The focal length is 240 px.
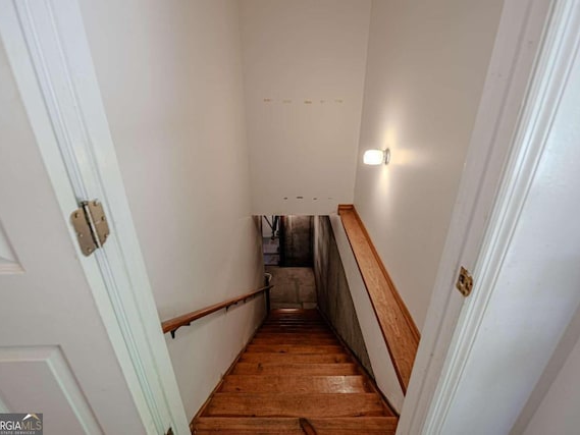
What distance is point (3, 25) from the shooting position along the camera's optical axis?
395 mm

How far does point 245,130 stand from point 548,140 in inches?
99.6

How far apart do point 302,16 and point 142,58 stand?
2005 millimetres

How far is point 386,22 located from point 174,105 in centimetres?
165

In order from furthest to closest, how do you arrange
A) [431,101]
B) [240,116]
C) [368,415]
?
1. [240,116]
2. [368,415]
3. [431,101]

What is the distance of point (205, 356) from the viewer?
1413 mm

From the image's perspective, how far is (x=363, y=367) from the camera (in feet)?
6.61

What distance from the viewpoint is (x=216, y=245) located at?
5.47 feet

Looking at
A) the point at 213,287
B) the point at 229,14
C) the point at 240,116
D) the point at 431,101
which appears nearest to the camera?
the point at 431,101

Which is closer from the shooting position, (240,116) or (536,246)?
(536,246)

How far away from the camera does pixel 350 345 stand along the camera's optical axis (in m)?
2.70

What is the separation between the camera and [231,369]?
1.88m

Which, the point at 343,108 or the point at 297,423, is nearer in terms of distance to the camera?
the point at 297,423

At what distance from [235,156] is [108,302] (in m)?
1.82

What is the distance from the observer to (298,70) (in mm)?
2385

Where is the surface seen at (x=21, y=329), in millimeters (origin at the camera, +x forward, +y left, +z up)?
(584, 609, -256)

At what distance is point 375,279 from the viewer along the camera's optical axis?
1688 millimetres

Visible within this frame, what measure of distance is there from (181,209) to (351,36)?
89.9 inches

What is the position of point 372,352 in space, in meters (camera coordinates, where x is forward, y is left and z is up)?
(1.70, -0.61, -0.99)

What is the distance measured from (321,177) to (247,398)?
2.26m

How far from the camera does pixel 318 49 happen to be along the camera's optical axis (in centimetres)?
230

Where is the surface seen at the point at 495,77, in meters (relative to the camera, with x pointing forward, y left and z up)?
(0.43, -0.40, 0.27)

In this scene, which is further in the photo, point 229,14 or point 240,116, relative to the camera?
point 240,116
